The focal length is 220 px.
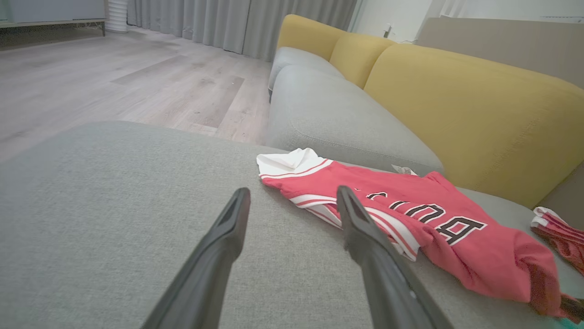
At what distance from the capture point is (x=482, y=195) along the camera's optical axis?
529mm

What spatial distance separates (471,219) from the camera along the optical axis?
0.25 m

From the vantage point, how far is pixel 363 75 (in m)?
1.60

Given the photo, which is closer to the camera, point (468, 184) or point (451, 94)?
point (468, 184)

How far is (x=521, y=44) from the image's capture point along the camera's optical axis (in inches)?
34.84

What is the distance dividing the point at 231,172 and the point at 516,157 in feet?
2.57

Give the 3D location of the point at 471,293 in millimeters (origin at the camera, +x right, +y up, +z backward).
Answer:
(204, -135, -243)

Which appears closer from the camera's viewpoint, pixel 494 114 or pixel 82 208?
pixel 82 208

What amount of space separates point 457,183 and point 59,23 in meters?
2.87

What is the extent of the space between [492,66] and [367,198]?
834 mm

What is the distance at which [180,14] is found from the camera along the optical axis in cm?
304.6

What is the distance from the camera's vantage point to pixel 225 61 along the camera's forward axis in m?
2.67

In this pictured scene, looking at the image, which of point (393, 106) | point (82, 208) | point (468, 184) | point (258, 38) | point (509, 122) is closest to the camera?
point (82, 208)

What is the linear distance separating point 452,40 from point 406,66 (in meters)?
0.45

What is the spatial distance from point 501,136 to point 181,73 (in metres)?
2.07

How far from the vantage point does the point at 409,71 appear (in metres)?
1.11

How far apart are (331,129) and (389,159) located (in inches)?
7.72

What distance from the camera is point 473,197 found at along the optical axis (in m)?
0.49

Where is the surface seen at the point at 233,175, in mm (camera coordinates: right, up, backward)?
(-82, -1, -311)

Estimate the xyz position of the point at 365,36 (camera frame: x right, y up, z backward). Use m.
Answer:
(0.610, 1.138, -1.814)

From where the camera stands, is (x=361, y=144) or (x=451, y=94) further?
(x=451, y=94)

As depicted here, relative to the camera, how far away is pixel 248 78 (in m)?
2.28

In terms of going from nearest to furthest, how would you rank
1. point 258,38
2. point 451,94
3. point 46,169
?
point 46,169 → point 451,94 → point 258,38
